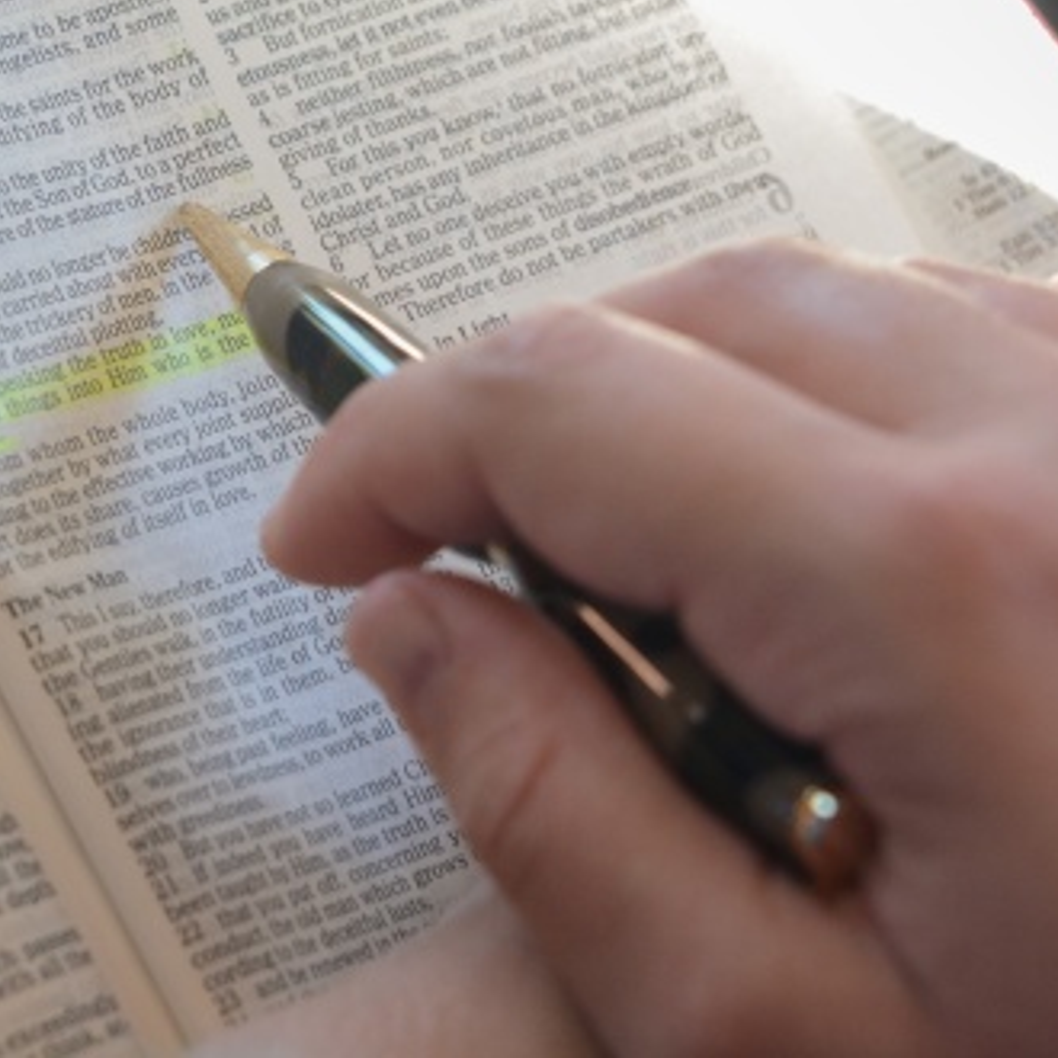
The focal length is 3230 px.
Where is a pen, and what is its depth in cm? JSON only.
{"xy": [607, 633], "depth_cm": 41.9}
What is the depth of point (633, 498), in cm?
39.5
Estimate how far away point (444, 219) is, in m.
0.539
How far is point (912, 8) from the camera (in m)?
0.567
